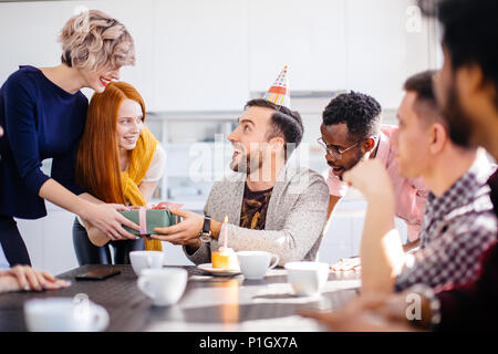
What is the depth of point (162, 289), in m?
0.81
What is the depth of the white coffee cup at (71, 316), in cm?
61.4
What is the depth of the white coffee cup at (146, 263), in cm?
110.0
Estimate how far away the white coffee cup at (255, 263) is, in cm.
108.2
